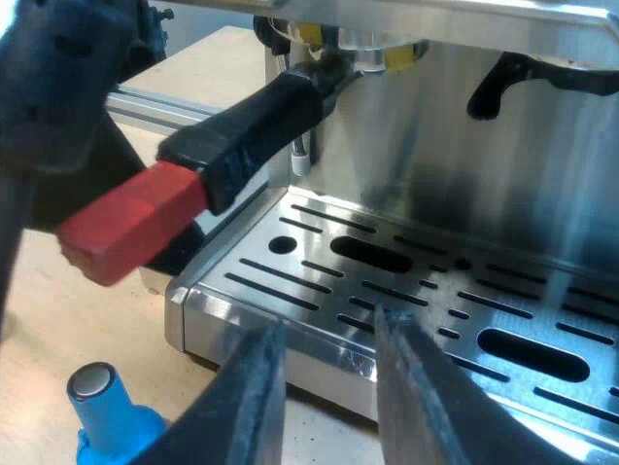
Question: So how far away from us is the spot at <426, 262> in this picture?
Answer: That's 0.365 metres.

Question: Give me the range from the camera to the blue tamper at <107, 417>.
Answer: Its depth is about 0.298 metres.

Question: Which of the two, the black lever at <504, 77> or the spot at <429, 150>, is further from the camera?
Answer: It would be the spot at <429, 150>.

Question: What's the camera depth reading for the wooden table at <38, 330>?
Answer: Roughly 0.420 metres.

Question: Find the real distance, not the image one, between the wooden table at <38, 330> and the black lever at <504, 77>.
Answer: 0.345 metres

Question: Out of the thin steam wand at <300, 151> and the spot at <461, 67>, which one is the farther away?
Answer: The more distant is the thin steam wand at <300, 151>.

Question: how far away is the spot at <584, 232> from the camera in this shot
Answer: Estimated at 0.342 metres.

